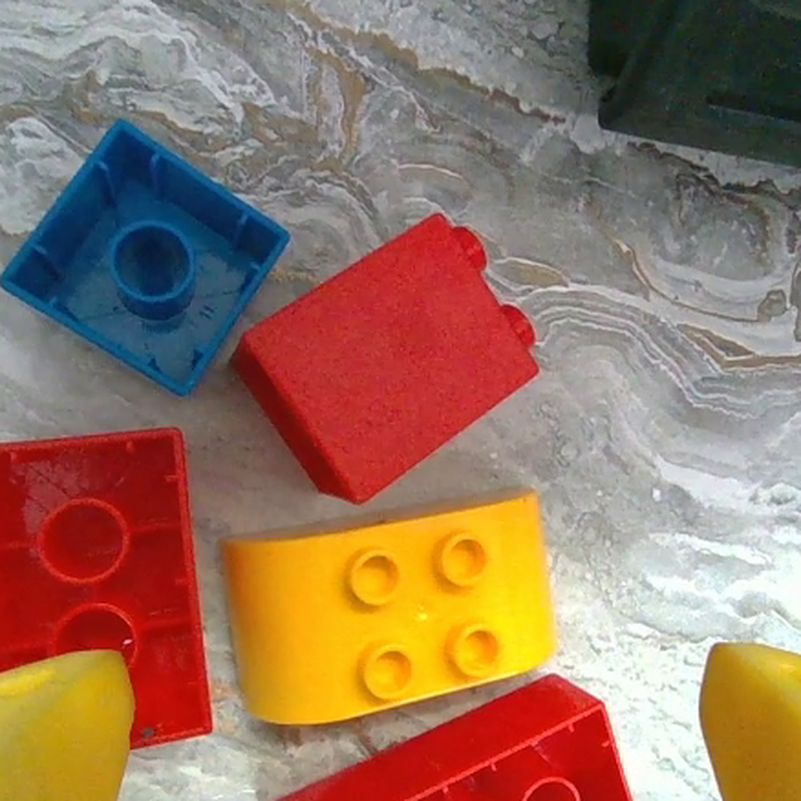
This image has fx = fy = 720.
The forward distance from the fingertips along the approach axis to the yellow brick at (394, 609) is 28 mm.
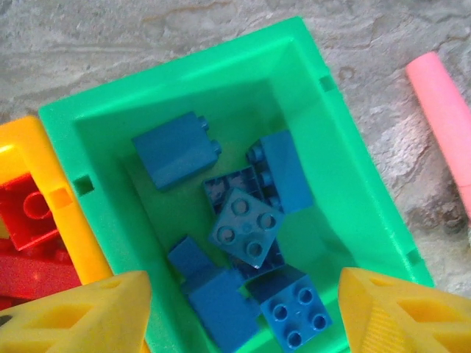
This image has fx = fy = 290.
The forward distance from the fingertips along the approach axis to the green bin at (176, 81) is 56 mm.
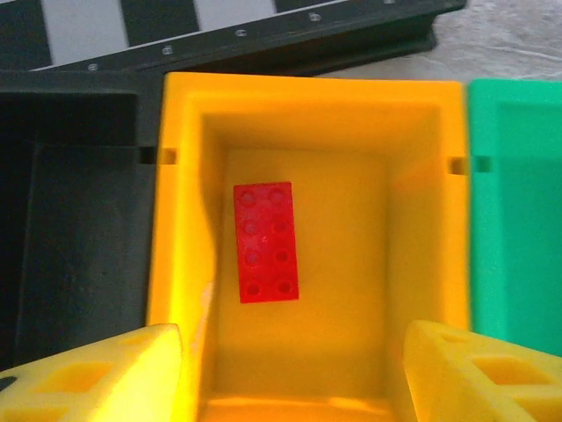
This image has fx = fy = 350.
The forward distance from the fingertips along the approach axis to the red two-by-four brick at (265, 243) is 84 mm.
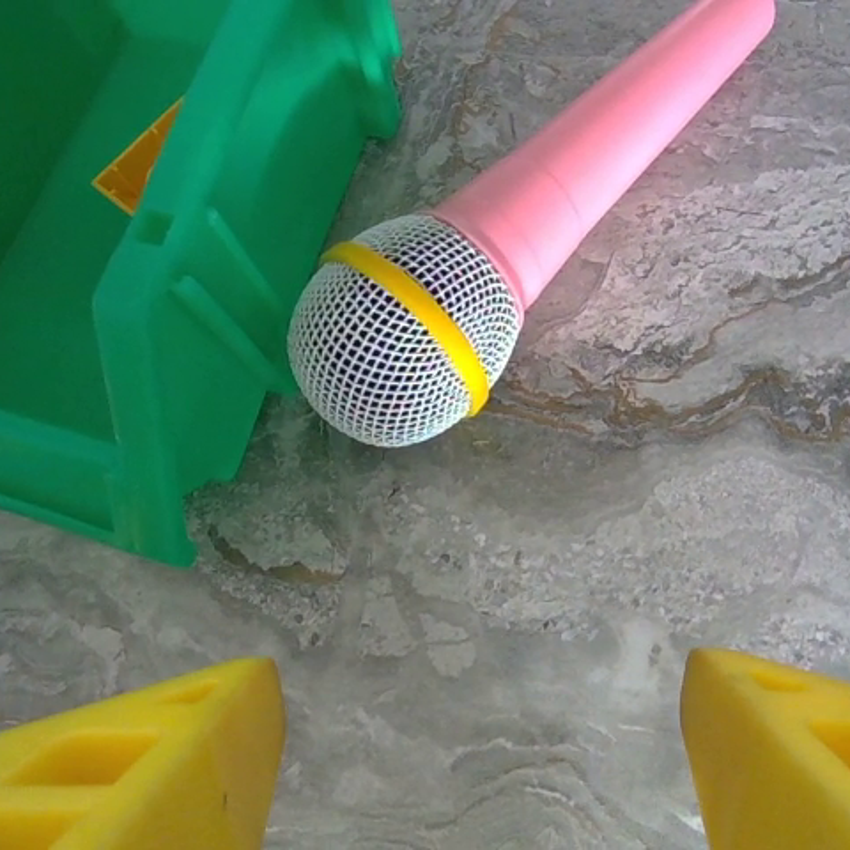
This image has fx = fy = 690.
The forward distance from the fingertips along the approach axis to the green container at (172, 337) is 57 mm.
